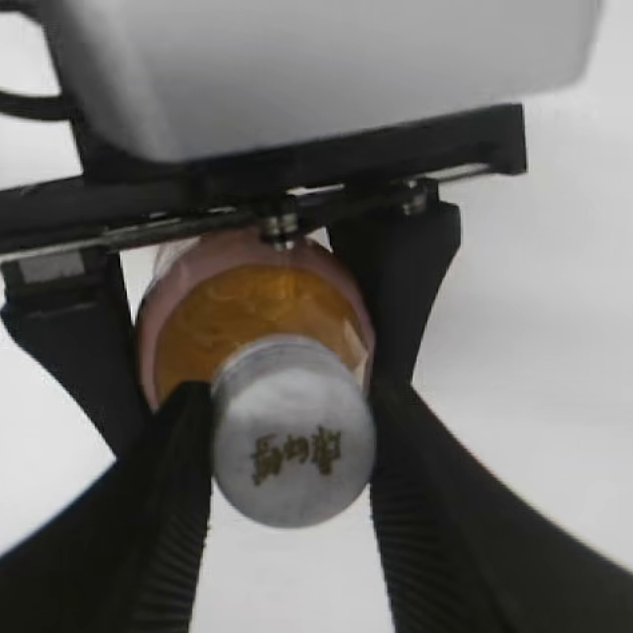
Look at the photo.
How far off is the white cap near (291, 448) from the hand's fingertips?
Approximately 1.4 cm.
